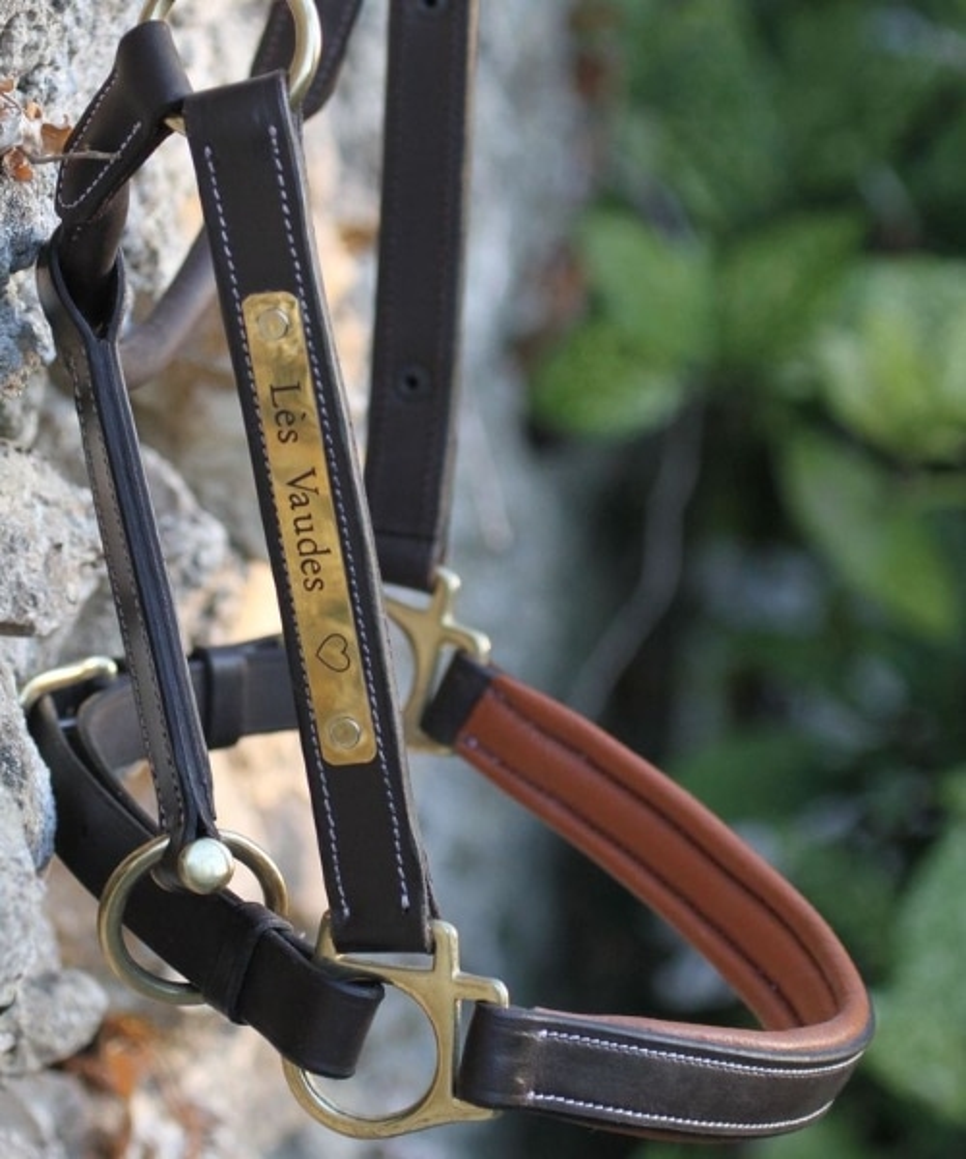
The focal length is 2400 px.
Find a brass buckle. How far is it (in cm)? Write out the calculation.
Position in the image: (445, 1032)
Endpoints: (362, 1138), (456, 933)
Apparent span = √((456 − 362)² + (1138 − 933)²) = 226 px
Actual span ≈ 5.6 cm
Distance = focal length × actual span ÷ apparent span = 2400 × 5.6 ÷ 226 = 59.5 cm
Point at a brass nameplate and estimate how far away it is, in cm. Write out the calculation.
Position in the image: (308, 528)
Endpoints: (269, 296), (350, 763)
Apparent span = √((350 − 269)² + (763 − 296)²) = 474 px
Actual span ≈ 11.7 cm
Distance = focal length × actual span ÷ apparent span = 2400 × 11.7 ÷ 474 = 59.2 cm
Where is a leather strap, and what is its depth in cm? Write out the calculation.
Position in the image: (261, 267)
Endpoints: (238, 89), (393, 947)
Apparent span = √((393 − 238)² + (947 − 89)²) = 872 px
Actual span ≈ 21.5 cm
Distance = focal length × actual span ÷ apparent span = 2400 × 21.5 ÷ 872 = 59.2 cm
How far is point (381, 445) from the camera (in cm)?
77.7
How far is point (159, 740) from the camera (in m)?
0.619
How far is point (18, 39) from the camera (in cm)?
62.5
